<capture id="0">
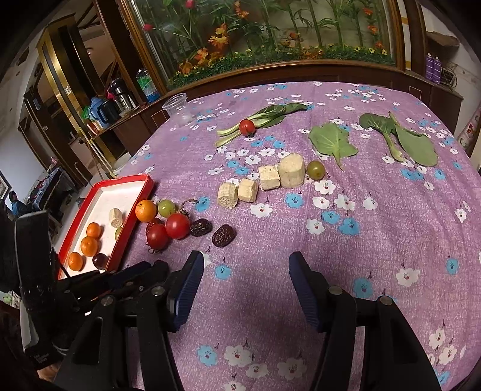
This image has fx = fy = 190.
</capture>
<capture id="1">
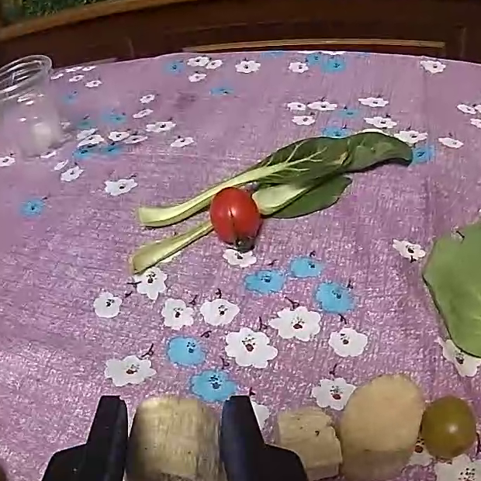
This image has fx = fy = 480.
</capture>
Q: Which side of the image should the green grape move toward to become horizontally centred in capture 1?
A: left
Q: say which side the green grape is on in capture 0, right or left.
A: right
